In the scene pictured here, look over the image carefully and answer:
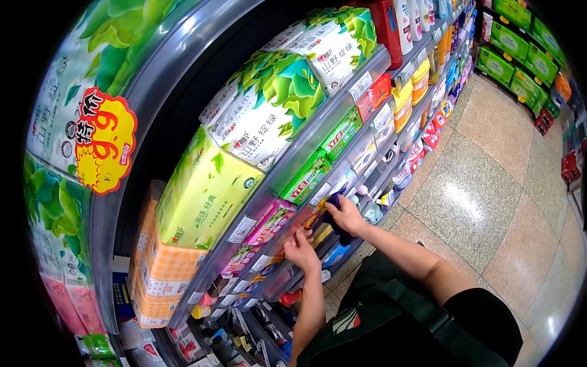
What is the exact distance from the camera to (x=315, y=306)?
1.228 ft

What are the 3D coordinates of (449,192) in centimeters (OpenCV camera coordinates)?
(105.0, 2.5, 113.8)

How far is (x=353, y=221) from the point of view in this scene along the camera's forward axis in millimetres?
412

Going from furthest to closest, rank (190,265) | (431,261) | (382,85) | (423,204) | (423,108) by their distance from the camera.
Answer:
(423,204) → (423,108) → (382,85) → (431,261) → (190,265)

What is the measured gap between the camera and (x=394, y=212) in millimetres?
1272

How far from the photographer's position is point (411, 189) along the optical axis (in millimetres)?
1253

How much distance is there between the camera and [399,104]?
0.49 meters

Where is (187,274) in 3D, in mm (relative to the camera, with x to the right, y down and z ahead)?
(-227, 157, 268)

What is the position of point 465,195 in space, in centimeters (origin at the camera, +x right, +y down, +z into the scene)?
(118.2, 5.1, 106.8)

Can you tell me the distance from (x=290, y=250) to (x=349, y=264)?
39.64 inches

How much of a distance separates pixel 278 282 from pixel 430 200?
1166 mm

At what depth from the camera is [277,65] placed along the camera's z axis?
20.1 centimetres

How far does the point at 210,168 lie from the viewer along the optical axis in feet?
0.66

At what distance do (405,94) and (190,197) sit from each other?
2.022 ft

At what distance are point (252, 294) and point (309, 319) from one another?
34.7 centimetres

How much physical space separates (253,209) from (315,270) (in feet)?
0.72

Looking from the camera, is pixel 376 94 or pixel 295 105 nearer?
pixel 295 105

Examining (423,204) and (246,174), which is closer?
(246,174)

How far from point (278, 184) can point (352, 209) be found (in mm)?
203

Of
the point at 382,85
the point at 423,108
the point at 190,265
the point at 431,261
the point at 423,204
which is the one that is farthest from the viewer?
the point at 423,204

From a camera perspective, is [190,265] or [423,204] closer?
[190,265]

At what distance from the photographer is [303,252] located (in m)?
0.42

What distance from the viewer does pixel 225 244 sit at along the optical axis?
0.30 metres
